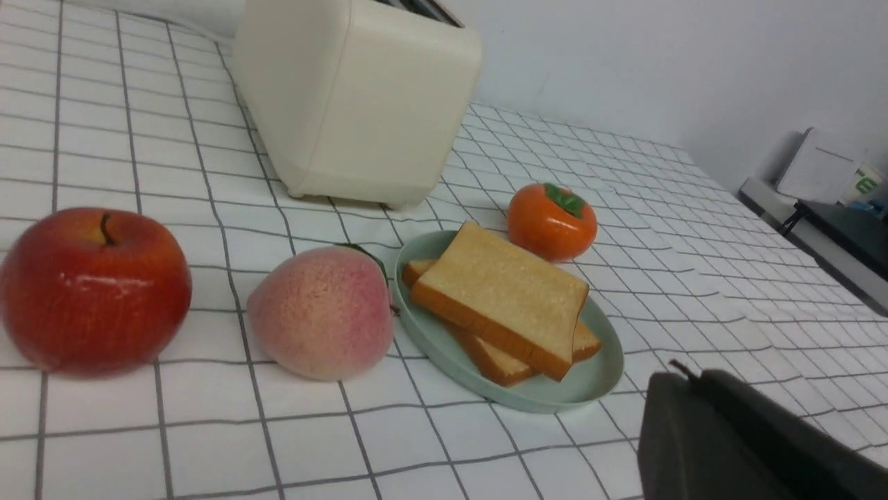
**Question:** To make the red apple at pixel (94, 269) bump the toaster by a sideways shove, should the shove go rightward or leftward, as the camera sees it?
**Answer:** rightward

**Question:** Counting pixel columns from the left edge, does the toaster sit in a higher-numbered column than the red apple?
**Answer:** yes

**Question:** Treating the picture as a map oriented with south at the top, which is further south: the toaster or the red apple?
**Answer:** the toaster

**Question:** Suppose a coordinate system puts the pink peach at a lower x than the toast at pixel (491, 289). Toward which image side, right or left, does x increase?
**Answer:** right

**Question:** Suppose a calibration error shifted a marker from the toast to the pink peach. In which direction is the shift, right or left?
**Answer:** left

